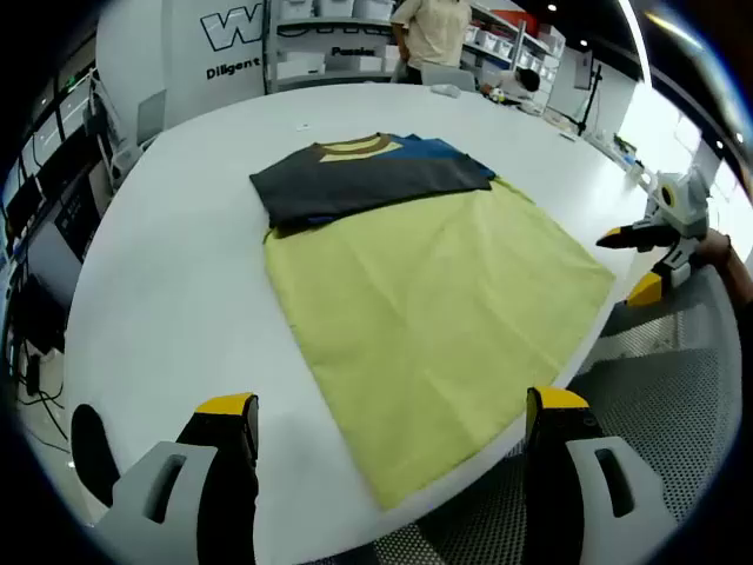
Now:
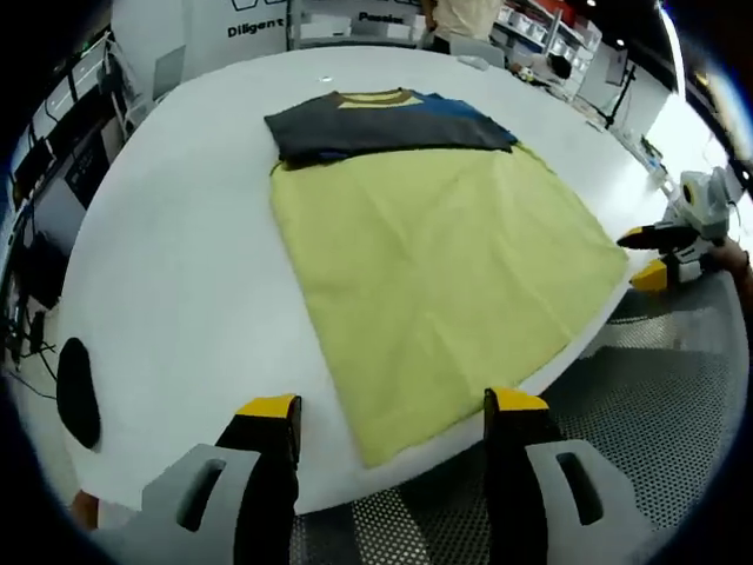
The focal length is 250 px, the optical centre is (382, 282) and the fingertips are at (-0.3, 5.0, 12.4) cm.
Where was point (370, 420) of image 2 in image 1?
[383, 470]
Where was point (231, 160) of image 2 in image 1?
[223, 225]
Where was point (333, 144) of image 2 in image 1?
[320, 208]
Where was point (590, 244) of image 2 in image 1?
[570, 269]
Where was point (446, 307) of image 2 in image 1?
[438, 361]
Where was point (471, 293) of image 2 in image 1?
[459, 343]
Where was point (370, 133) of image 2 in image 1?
[353, 190]
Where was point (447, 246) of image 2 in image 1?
[435, 300]
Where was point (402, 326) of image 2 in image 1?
[401, 385]
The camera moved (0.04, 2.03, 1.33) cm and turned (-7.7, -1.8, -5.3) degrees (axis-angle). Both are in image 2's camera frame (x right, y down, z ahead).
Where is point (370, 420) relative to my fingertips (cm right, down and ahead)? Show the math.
Match in image 1: (383, 470)
Lens distortion: too large to triangulate
Estimated depth: about 11.6 cm
Right of the camera: about -0.6 cm
Down from the camera: about 7.2 cm
Offset = (right, down, depth) - fingertips = (-0.6, 7.2, 11.6) - (-0.3, 5.0, 12.4) = (-0.3, 2.2, -0.8) cm
If I closed now, would that point be between the fingertips? no
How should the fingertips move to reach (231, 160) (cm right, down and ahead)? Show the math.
Match in image 1: (223, 225)
Lens distortion: too large to triangulate
Estimated depth: about 20.5 cm
Right of the camera: about -15.9 cm
Down from the camera: about -12.8 cm
Offset = (right, down, depth) - fingertips = (-15.9, -12.8, 20.5) - (-0.3, 5.0, 12.4) = (-15.6, -17.8, 8.1) cm
If I closed now, would that point be between the fingertips? no
